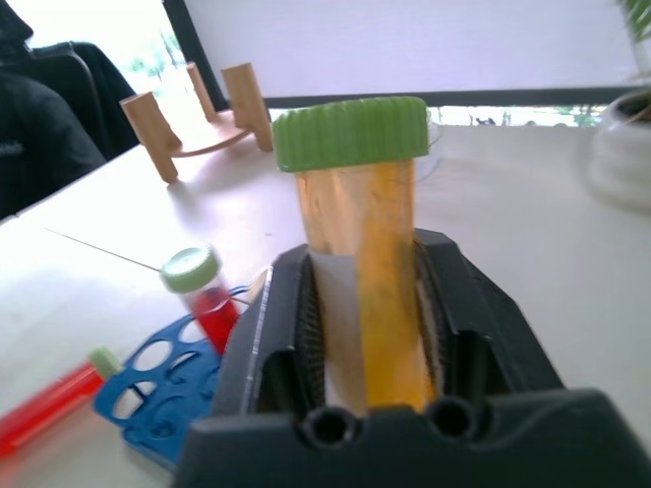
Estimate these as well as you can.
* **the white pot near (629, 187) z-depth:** 13.3 in.
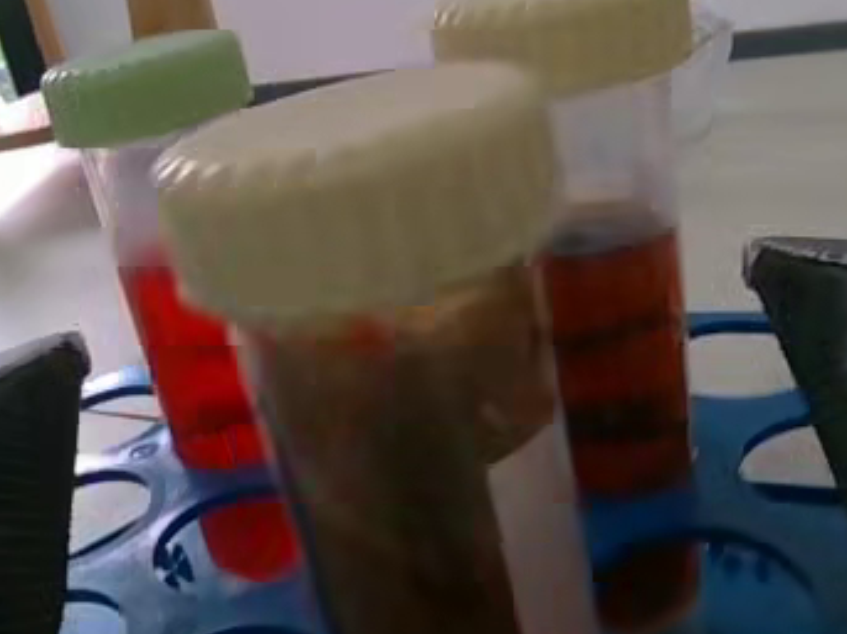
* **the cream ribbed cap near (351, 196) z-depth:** 2.9 in.
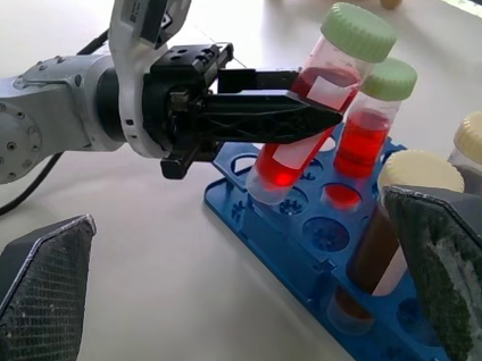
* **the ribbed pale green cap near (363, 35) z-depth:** 8.0 in.
